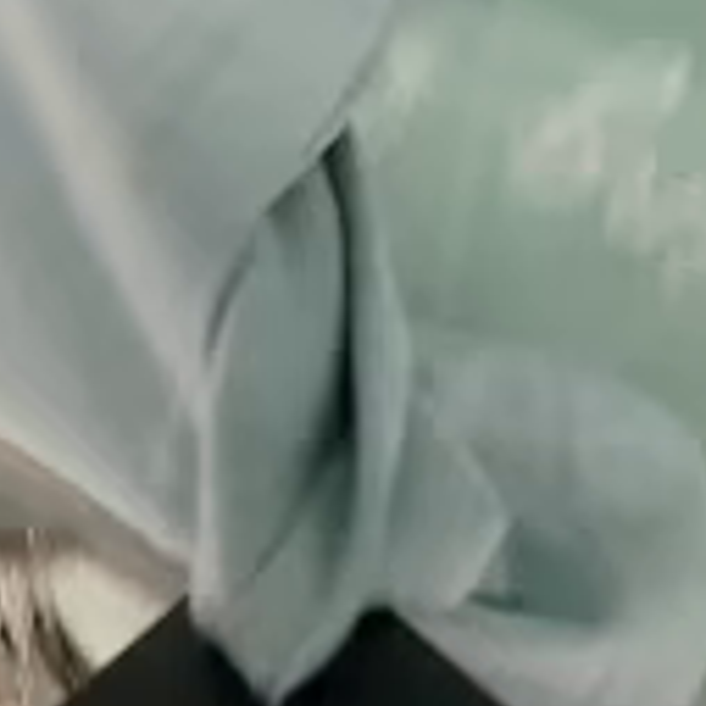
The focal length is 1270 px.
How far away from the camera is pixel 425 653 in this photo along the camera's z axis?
0.152m

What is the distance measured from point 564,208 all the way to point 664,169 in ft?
0.086

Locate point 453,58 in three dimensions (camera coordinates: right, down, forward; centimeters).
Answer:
(2.2, -6.5, 28.2)

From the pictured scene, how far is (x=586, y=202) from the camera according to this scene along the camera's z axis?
11.43 inches

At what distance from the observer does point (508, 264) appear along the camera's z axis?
1.024 ft

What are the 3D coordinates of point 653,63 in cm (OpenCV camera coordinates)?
(6.0, -5.9, 26.2)

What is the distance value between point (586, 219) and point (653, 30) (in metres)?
0.050

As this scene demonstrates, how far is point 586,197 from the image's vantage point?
0.289 m

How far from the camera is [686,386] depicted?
12.30 inches

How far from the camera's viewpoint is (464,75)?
28.3cm

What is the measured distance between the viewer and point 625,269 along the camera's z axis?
297 mm

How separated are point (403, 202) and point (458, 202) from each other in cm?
1.5

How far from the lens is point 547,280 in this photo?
310 millimetres

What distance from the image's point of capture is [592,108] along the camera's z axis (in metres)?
0.274

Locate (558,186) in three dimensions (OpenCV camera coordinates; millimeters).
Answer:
(46, -38, 291)
